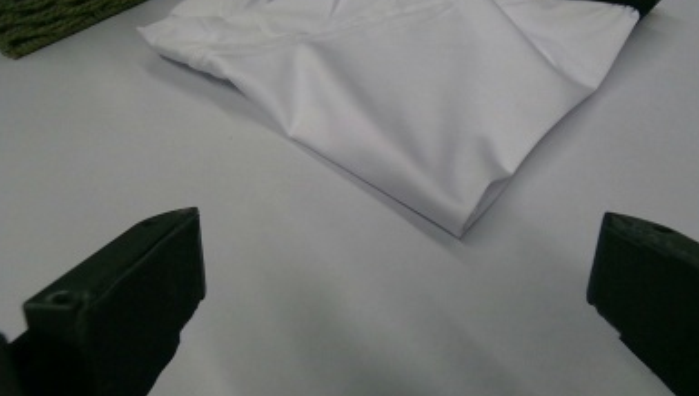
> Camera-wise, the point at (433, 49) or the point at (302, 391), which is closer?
the point at (302, 391)
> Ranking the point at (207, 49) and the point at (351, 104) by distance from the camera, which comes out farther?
the point at (207, 49)
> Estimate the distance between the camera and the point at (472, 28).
8.6 inches
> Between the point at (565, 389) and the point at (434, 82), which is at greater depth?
the point at (434, 82)
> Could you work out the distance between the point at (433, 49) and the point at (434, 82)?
1.1 inches
